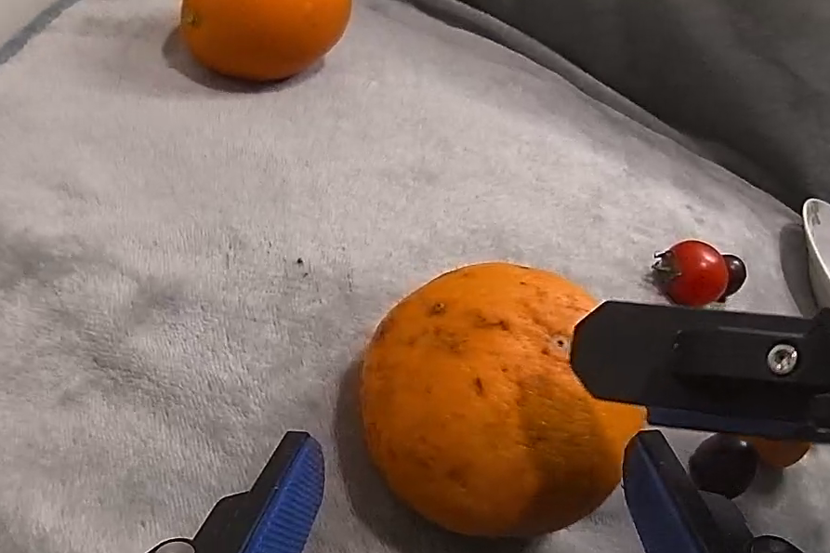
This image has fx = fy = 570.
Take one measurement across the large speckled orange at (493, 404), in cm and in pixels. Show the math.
Physical span ≈ 6.7 cm
Edge pixels: (437, 276), (550, 532)
Apparent span = √((550 - 437)² + (532 - 276)²) = 280 px
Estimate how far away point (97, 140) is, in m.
0.161
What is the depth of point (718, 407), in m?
0.094
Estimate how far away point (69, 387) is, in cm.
11.3
